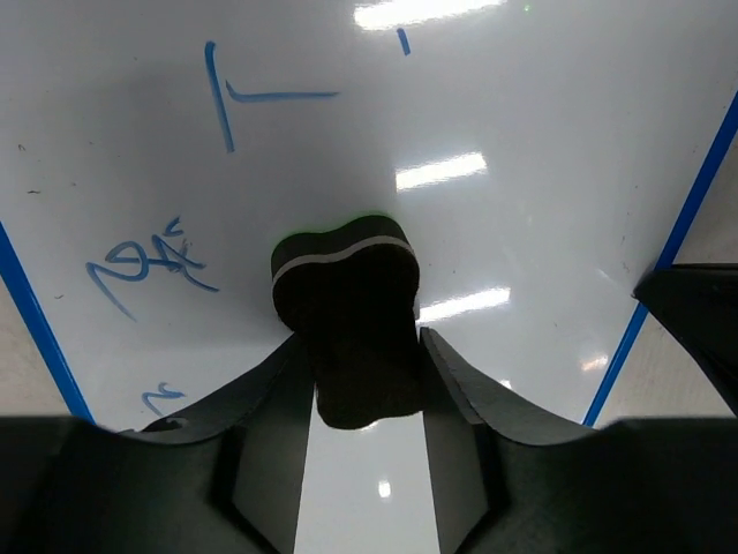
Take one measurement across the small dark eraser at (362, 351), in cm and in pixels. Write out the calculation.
Physical size: about 6.2 cm
Endpoints: (332, 230), (380, 418)
Apparent size = sqrt((380 - 332)^2 + (418 - 230)^2) = 194 px
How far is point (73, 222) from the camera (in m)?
0.12
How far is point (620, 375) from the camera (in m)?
0.20
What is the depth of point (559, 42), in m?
0.12
